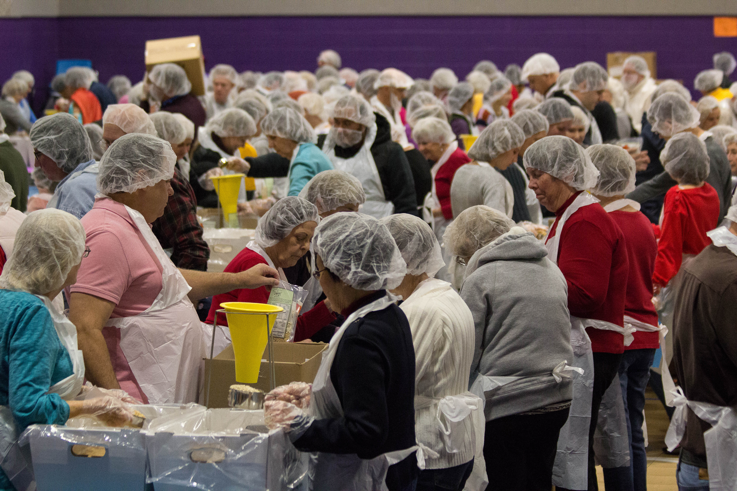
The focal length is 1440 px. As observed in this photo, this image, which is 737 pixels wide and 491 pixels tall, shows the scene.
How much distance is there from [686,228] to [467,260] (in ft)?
9.94

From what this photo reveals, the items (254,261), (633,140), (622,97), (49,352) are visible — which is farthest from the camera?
(622,97)

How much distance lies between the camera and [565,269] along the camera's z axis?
5715 millimetres

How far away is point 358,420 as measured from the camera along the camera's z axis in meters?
3.47

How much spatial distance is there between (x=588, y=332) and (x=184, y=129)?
3.76m

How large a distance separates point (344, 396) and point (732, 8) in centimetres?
2122

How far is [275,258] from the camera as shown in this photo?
596 centimetres

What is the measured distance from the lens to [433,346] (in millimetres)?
4406

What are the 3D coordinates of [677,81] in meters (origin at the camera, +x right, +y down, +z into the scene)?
(4.46, -2.37, 20.83)

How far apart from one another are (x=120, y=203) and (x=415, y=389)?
1.31 metres

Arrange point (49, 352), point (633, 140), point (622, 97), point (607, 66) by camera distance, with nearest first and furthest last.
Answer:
point (49, 352)
point (633, 140)
point (622, 97)
point (607, 66)

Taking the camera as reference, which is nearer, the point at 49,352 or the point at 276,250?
the point at 49,352

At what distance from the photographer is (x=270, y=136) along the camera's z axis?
31.7 feet

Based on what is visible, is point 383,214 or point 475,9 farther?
point 475,9

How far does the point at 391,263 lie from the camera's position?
3.83 meters

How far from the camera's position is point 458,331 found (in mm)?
4484

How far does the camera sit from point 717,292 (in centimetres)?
575

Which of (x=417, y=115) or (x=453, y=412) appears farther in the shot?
(x=417, y=115)

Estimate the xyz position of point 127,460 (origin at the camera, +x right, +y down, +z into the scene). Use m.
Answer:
(-0.62, 0.56, 3.73)

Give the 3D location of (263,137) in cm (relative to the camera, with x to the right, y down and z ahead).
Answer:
(-96, -99, 1319)

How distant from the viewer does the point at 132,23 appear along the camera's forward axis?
24375mm

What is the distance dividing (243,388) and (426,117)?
748cm

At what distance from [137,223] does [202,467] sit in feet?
4.42
